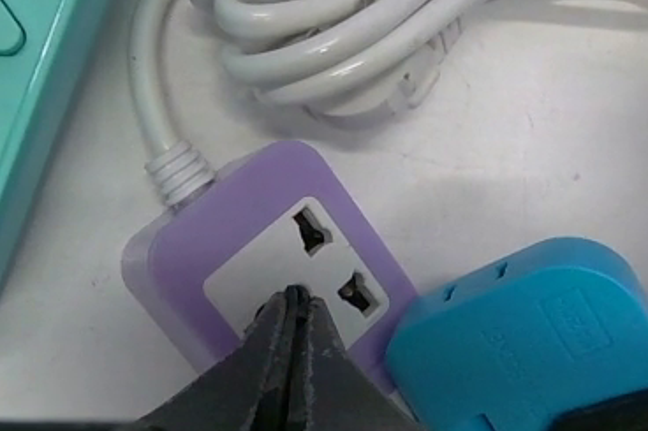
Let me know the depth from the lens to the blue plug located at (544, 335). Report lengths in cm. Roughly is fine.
Approximately 14 centimetres.
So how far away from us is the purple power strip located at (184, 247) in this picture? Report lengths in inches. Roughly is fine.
Around 6 inches.
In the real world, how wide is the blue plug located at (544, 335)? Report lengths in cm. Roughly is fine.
The blue plug located at (544, 335): about 3 centimetres.
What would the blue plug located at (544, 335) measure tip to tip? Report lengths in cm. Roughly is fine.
6 centimetres or so.
